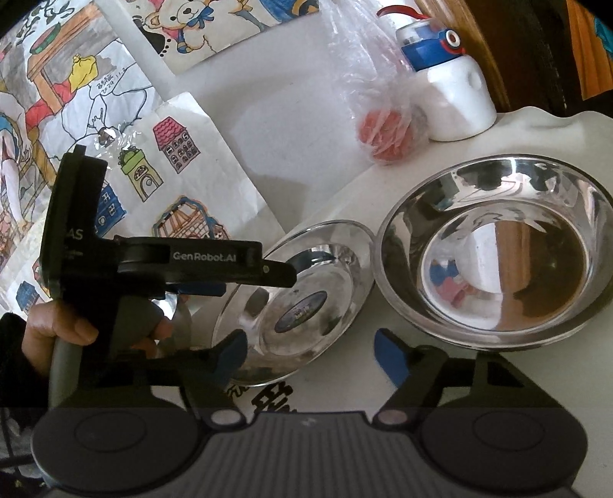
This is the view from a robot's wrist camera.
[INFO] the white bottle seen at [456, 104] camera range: 26.5cm
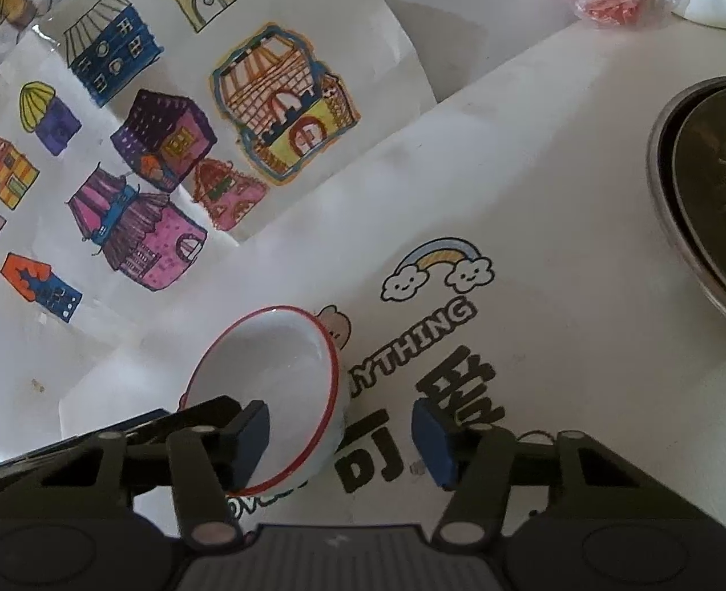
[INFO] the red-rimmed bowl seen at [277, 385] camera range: 18.3cm
